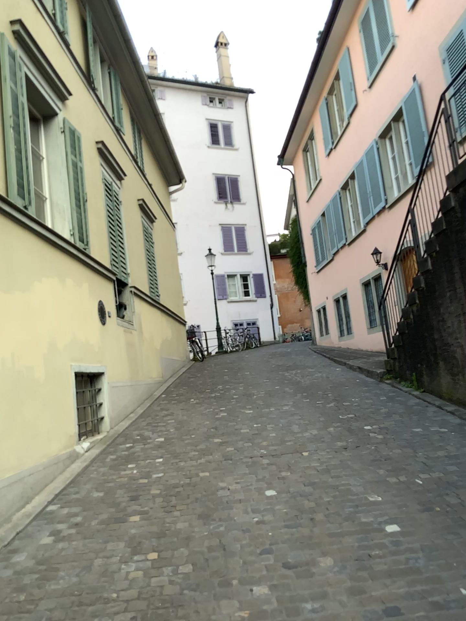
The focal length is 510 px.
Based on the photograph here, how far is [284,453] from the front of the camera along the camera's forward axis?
493cm

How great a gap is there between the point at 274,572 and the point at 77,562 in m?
1.20

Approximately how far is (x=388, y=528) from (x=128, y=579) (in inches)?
63.6

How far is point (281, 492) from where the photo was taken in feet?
13.1

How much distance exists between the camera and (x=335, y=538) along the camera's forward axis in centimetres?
317

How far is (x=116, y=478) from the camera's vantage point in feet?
15.1

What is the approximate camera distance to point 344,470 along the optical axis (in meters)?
4.34

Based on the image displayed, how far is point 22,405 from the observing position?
432 centimetres

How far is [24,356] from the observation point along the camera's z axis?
4.47 metres

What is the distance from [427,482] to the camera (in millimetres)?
3959

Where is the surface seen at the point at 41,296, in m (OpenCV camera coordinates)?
(-1.87, -0.12, 4.98)

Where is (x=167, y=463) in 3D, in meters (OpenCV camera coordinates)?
(-0.64, 1.49, 4.94)

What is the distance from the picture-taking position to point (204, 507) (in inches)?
150

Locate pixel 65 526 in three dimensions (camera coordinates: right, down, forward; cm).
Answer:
(-120, 155, 364)
